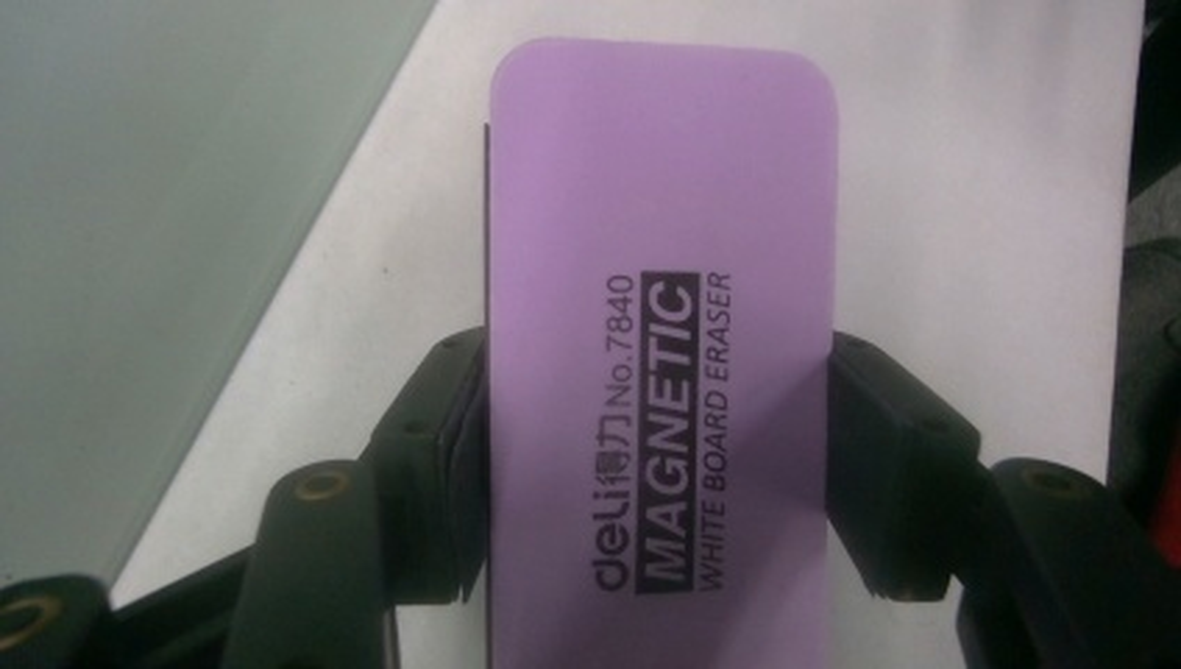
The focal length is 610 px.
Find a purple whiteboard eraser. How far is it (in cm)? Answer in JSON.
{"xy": [661, 163], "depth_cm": 7.8}
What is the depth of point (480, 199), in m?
0.147
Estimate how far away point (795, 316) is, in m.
0.080
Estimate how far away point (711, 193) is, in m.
0.079
